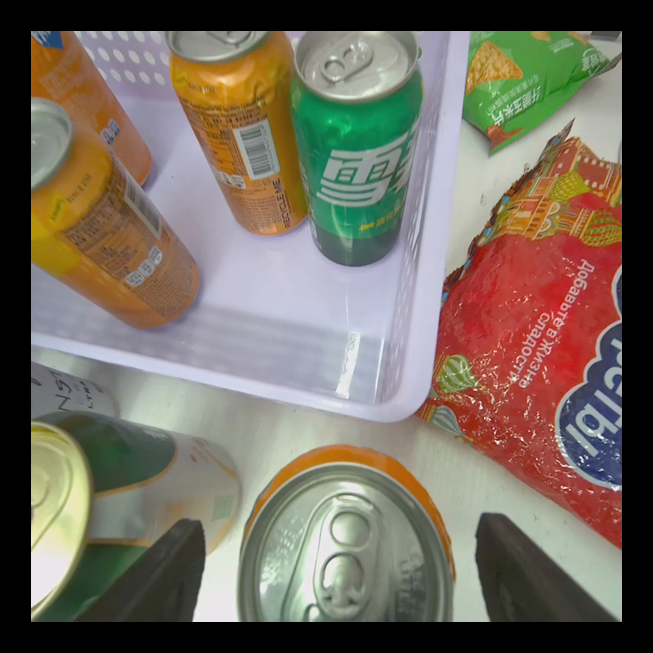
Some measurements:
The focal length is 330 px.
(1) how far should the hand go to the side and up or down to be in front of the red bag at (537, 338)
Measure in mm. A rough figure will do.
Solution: It needs 115 mm to the right and 10 mm up.
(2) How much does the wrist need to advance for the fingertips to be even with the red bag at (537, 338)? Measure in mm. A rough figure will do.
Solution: Still 99 mm.
